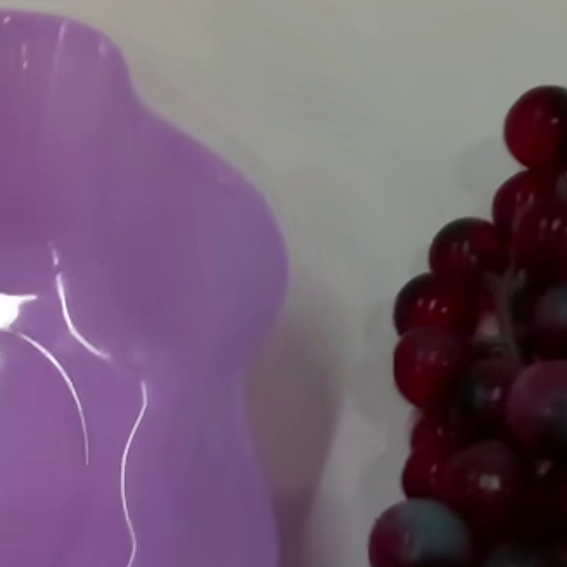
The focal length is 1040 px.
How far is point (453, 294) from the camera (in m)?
0.23
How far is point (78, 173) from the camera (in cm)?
25.3
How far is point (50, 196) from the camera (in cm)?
26.4
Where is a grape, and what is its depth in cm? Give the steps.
Pixel: (548, 121)
Edges: (547, 87), (547, 168)
Size in pixels = 168 - 87 = 81 px
True size ≈ 1.8 cm
Depth = focal length × true size / size in pixels = 1040 × 1.8 / 81 = 23.1 cm
